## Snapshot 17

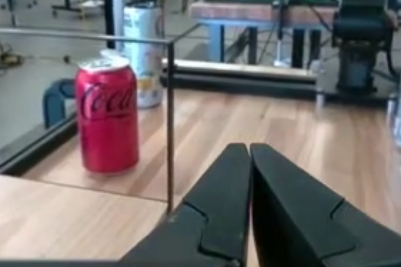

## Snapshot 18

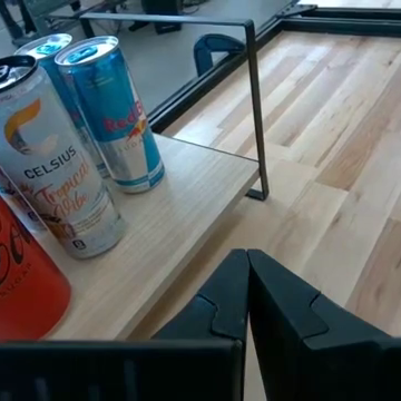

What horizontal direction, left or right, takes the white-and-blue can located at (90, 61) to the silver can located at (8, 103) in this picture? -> left
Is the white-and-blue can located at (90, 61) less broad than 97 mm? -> yep
